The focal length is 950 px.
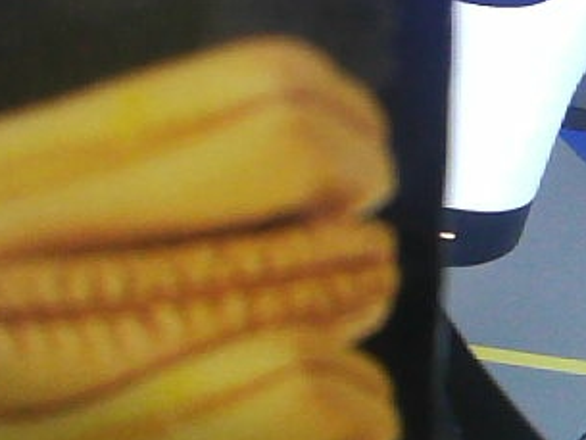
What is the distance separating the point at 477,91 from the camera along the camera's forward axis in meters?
0.82

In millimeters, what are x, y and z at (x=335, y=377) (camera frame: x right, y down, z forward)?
(3, 11, 67)

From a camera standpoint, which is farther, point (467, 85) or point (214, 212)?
point (467, 85)

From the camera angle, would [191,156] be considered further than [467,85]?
No

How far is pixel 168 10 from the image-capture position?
5.4 cm

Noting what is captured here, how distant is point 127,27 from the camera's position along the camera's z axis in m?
0.05

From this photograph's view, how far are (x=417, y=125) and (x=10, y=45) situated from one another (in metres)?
0.03

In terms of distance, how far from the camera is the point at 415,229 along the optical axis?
0.07m

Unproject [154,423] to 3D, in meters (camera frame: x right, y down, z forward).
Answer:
(-0.009, 0.013, 0.063)

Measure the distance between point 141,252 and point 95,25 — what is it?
0.048ft

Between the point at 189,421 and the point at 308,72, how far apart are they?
0.080 ft

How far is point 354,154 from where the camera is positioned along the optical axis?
6.1cm

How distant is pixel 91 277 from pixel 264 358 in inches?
0.51

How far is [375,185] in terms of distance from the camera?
2.48 inches

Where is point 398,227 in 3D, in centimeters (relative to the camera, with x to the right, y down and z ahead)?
(0.7, 0.0, 6.5)

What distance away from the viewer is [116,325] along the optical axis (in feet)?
0.20

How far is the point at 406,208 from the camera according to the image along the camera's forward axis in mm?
65

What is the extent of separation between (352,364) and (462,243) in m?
0.83

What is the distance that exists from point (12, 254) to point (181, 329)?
0.039 feet

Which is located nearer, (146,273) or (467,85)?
(146,273)

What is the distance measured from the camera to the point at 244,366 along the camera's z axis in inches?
2.51
